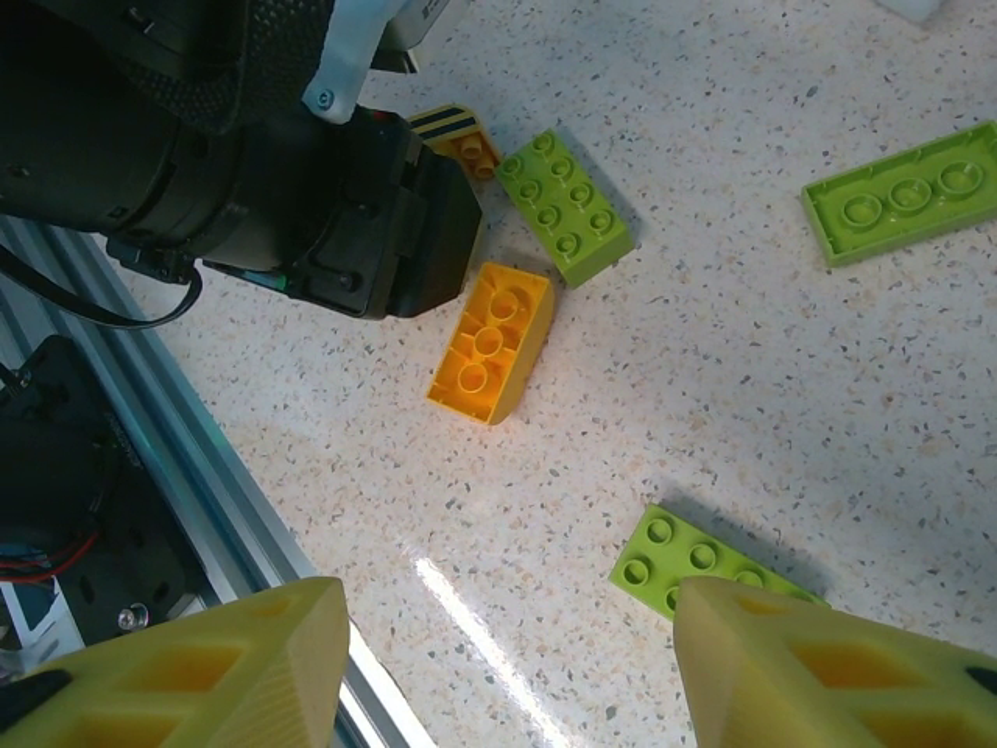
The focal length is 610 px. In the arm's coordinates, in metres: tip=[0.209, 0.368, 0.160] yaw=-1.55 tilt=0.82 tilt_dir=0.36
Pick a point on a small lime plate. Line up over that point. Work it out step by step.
Small lime plate: pixel (694, 561)
Going straight down, the gripper lands at: (635, 584)
Offset right in the image ≈ 0.019 m
Offset up in the image ≈ 0.007 m
Image right, in the arm's axes = (cos(yaw), sin(yaw)) = (cos(-1.55), sin(-1.55)) = (0.021, -1.000)
Image up, in the arm's axes = (-sin(yaw), cos(yaw)) = (1.000, 0.021)
Move = offset right * image right + offset up * image up = 0.019 * (0.021, -1.000) + 0.007 * (1.000, 0.021) = (0.007, -0.019) m
Goal = tip + move = (0.209, 0.368) + (0.007, -0.019) = (0.216, 0.349) m
Length of the move = sqrt(0.007^2 + (-0.019)^2) = 0.02025 m
Lined up already (within 0.02 m)? 0.02025 >= 0.02, so no
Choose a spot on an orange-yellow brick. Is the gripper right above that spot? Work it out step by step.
Orange-yellow brick: pixel (491, 340)
Going straight down, the gripper lands at: (635, 584)
Offset right in the image ≈ -0.052 m
Offset up in the image ≈ 0.096 m
Image right, in the arm's axes = (cos(yaw), sin(yaw)) = (cos(-1.55), sin(-1.55)) = (0.021, -1.000)
Image up, in the arm's axes = (-sin(yaw), cos(yaw)) = (1.000, 0.021)
Move = offset right * image right + offset up * image up = -0.052 * (0.021, -1.000) + 0.096 * (1.000, 0.021) = (0.095, 0.054) m
Goal = tip + move = (0.209, 0.368) + (0.095, 0.054) = (0.304, 0.422) m
Length of the move = sqrt(0.095^2 + 0.054^2) = 0.109 m
Lined up (within 0.02 m)? 0.109 >= 0.02, so no
